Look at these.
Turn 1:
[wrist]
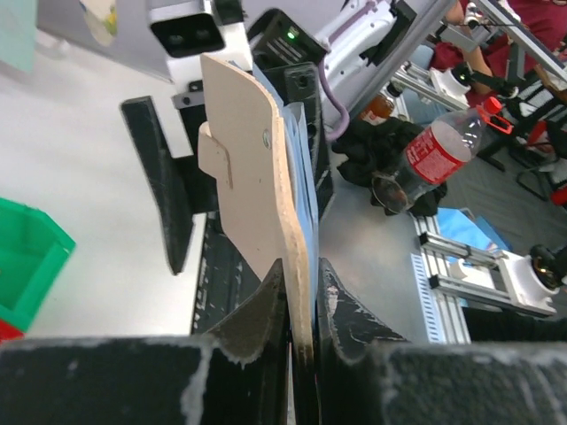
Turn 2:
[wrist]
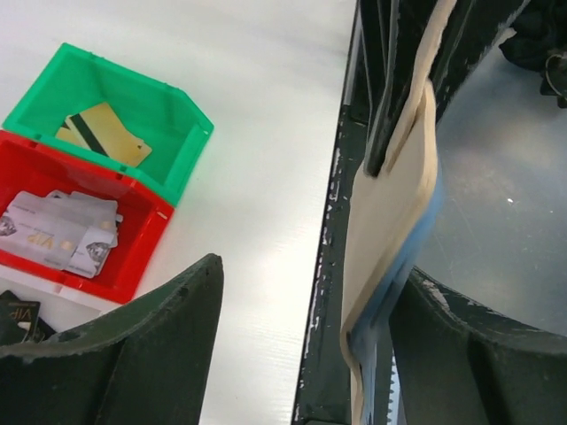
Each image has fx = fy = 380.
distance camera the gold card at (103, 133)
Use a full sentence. The camera is separated from the gold card at (103, 133) by 48.6 cm.
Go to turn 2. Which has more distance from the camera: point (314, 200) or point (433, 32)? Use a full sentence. Of the two, point (433, 32) and point (314, 200), the farther is point (314, 200).
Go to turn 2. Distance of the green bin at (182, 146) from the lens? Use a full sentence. The depth of the green bin at (182, 146) is 46.5 cm.
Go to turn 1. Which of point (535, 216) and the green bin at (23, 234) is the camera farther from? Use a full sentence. For point (535, 216) versus the green bin at (23, 234), the deeper object is point (535, 216).
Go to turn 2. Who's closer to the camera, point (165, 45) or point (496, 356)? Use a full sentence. Of point (165, 45) and point (496, 356), the camera is closer to point (496, 356).
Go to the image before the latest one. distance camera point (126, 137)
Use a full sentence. Looking through the camera, point (126, 137) is about 66.9 cm away.
